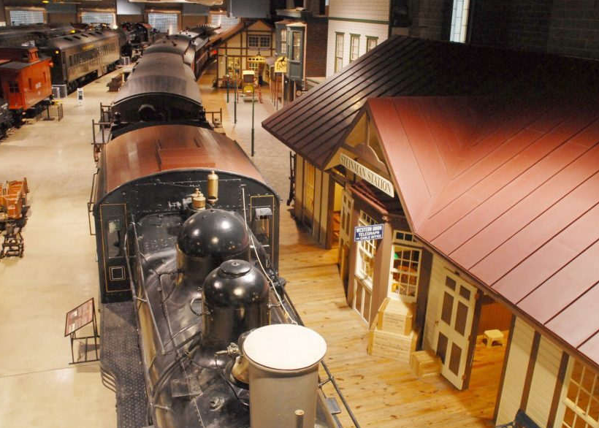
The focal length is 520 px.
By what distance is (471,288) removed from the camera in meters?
8.68

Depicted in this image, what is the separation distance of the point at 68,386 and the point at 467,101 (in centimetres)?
891

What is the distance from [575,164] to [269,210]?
5206 millimetres

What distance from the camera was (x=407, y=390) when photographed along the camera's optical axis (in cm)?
943

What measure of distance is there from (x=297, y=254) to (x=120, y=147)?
18.9 ft

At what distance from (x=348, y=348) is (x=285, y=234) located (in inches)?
239

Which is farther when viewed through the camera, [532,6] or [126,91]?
[126,91]

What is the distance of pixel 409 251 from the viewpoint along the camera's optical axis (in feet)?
34.0

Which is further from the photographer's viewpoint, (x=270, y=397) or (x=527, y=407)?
(x=527, y=407)

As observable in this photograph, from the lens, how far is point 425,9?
14.0 meters

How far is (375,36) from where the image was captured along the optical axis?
53.0ft

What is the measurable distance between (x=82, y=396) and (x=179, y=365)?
4.27 m

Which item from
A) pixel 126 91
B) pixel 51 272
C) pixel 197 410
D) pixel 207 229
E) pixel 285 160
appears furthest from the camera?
pixel 285 160

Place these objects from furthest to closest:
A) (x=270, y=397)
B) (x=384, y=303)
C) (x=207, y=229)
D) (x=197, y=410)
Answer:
1. (x=384, y=303)
2. (x=207, y=229)
3. (x=197, y=410)
4. (x=270, y=397)

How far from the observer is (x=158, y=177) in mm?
9059

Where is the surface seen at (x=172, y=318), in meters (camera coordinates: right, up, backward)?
(-1.64, -1.34, -6.74)

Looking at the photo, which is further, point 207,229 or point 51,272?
point 51,272

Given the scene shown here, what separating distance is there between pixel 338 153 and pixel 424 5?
18.9 feet

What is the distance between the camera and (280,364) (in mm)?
3963

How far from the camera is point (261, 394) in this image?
409cm

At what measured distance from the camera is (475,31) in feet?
41.1

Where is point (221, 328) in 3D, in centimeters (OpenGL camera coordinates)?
(-86, -126, -577)

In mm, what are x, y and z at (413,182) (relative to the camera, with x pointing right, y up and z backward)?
(1845, 514, -8354)
